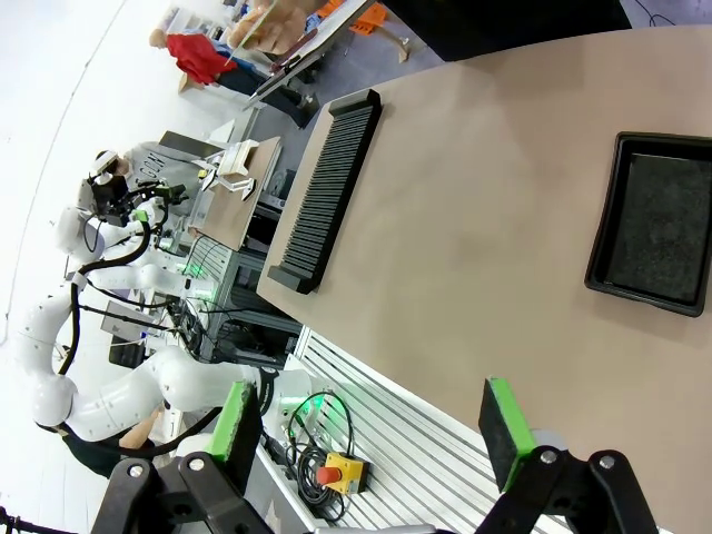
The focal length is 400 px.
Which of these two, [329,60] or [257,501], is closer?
[257,501]

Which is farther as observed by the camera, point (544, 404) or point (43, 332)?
point (43, 332)

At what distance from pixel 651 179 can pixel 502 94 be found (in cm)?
30.8

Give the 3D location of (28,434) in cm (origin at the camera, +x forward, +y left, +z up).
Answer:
(276.9, 328.1, -159.3)

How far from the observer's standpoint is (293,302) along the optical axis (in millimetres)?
934

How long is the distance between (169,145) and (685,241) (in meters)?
2.301

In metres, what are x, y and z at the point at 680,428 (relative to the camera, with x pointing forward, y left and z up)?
(0.273, -0.311, -0.148)

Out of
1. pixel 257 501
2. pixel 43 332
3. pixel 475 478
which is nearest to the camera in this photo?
pixel 475 478

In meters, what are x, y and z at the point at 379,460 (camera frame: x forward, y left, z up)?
(0.782, -0.048, -0.391)

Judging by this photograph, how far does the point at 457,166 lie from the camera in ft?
2.045

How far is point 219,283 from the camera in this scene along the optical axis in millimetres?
1948

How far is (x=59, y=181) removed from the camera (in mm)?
3581

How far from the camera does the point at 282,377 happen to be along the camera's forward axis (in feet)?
3.288

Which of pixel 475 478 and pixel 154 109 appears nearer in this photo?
pixel 475 478

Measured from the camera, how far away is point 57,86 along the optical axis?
3.321m

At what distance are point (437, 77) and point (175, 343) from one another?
2.223m

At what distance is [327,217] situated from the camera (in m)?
0.867

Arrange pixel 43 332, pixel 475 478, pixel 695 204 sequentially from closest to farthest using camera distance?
pixel 695 204, pixel 475 478, pixel 43 332

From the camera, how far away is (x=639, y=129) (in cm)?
37.8

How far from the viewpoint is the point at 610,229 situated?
1.225 feet

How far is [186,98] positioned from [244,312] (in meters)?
3.617

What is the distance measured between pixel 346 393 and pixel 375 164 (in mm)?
531

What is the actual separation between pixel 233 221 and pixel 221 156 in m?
0.649
